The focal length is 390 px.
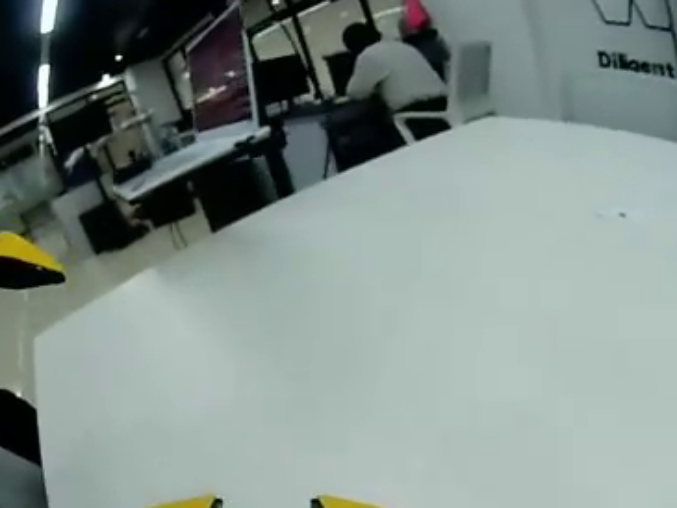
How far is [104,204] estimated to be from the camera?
3.01 meters

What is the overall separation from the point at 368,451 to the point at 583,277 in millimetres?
240

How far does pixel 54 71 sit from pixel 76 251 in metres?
2.42

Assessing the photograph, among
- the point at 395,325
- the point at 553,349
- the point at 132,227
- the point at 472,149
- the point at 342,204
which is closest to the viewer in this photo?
the point at 553,349

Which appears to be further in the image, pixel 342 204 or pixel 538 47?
pixel 538 47

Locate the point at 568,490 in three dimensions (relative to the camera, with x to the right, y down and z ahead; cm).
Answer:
(12.1, 10.8, 14.4)

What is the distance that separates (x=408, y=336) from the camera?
0.28 meters

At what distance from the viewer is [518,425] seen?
0.19 m

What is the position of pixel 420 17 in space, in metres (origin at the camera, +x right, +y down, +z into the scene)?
(0.536, -1.393, 1.988)

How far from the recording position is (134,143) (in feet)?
12.62

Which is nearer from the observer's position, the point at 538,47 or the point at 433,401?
the point at 433,401

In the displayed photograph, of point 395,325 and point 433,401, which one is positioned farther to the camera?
point 395,325

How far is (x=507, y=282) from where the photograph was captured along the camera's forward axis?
1.024 ft

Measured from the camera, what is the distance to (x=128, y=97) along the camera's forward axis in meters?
4.43

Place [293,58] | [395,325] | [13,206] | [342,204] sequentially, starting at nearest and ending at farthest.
[395,325] → [342,204] → [293,58] → [13,206]

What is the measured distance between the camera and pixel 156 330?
13.78 inches

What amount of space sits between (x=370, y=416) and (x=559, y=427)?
113 mm

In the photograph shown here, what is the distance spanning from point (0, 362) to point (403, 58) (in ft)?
9.47

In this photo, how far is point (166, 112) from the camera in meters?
4.77

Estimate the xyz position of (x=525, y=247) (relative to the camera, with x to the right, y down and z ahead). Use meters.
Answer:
(0.186, -0.011, 0.358)

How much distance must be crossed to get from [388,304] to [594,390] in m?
0.18

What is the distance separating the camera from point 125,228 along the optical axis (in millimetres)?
3148

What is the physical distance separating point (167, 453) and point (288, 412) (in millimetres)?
84
